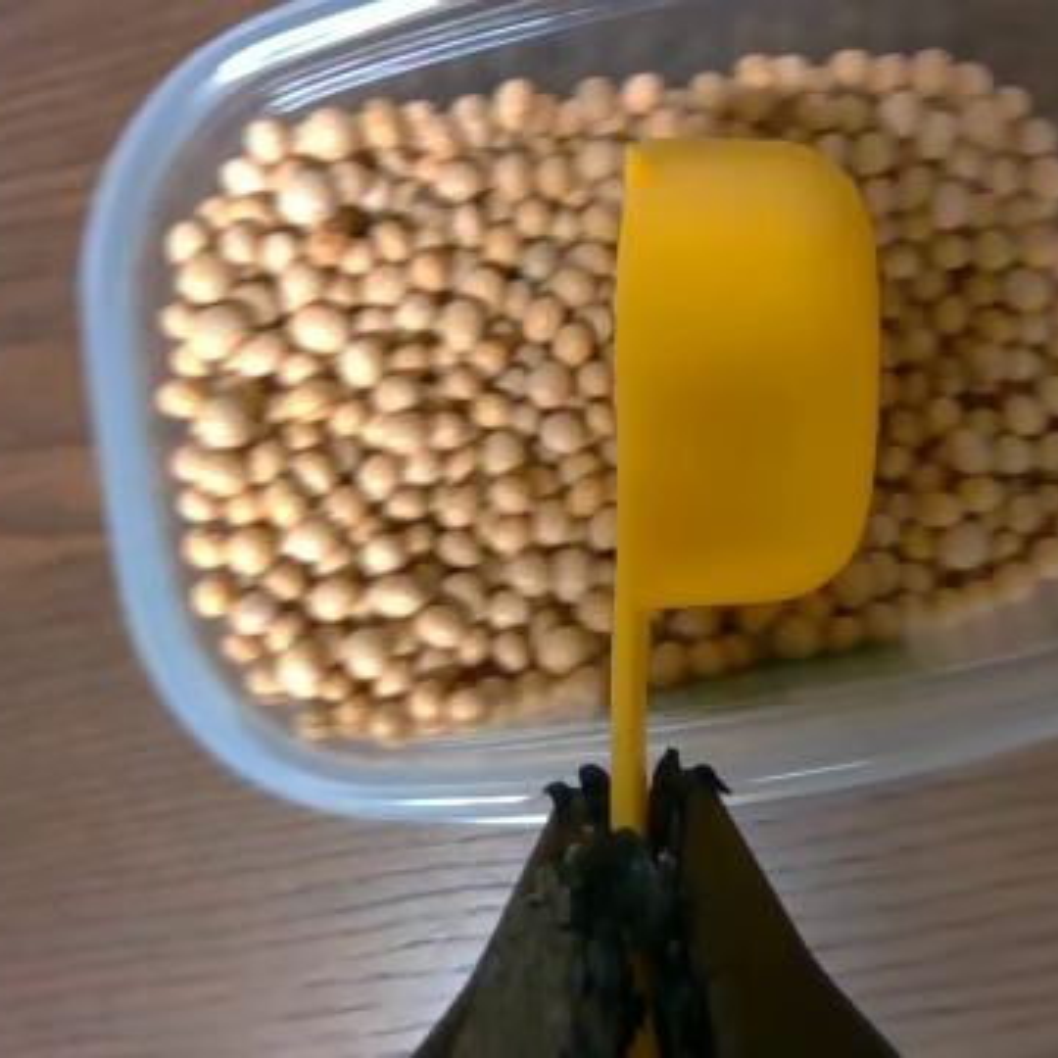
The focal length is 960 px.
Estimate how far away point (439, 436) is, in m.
0.14
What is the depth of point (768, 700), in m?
0.13
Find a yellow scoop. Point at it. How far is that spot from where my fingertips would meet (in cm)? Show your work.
Where the fingertips would meet: pixel (605, 874), depth ≈ 9.5 cm
Yellow scoop: pixel (745, 239), depth ≈ 10.4 cm
Forward = object depth − fingertip depth = 10.4 − 9.5 = 0.9 cm
Right of the fingertips ≈ 1.5 cm
Down from the fingertips ≈ -6.6 cm
Distance = √(forward² + right² + down²) = √(0.9² + 1.5² + (-6.6)²) = 6.8 cm
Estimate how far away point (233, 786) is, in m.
0.21
